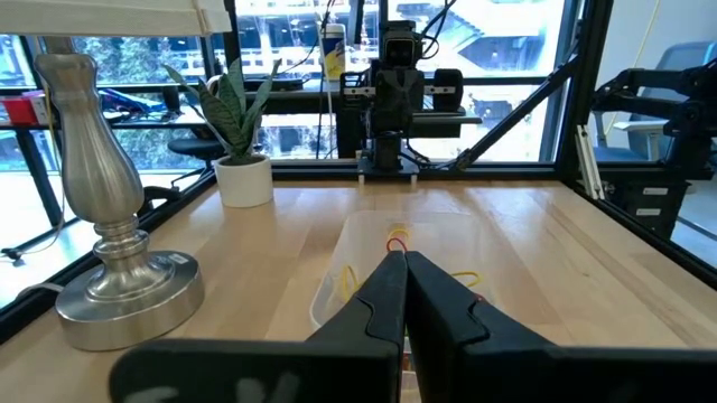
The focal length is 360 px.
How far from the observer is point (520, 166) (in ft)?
2.59

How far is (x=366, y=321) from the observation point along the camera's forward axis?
64mm

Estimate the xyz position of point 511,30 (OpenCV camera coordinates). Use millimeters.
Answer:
(1135, -1329, 2731)

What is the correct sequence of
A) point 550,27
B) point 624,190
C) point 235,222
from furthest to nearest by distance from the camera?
point 550,27
point 624,190
point 235,222

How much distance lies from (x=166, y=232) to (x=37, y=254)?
2822 mm

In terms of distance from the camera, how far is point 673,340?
0.32 m

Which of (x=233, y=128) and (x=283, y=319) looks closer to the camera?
(x=283, y=319)

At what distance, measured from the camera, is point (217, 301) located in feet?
1.27

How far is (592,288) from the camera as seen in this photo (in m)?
0.40

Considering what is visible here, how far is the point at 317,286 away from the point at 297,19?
2.93m

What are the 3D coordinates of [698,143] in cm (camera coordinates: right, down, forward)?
(66.7, -12.3, 71.2)

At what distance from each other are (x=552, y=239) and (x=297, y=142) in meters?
2.40

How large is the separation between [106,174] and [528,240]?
501 millimetres

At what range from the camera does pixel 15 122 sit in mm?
1991

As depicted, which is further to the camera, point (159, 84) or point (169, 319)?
point (159, 84)

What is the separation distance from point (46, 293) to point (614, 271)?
2.086 ft

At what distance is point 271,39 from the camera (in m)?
2.90

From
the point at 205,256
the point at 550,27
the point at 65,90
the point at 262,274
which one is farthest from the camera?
the point at 550,27

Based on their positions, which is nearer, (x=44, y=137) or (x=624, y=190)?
(x=624, y=190)

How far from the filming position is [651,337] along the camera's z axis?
0.33m

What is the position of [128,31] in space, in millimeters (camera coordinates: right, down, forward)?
(-140, -105, 216)

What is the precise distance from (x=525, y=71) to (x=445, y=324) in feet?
10.64

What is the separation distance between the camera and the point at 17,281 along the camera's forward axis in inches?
86.53
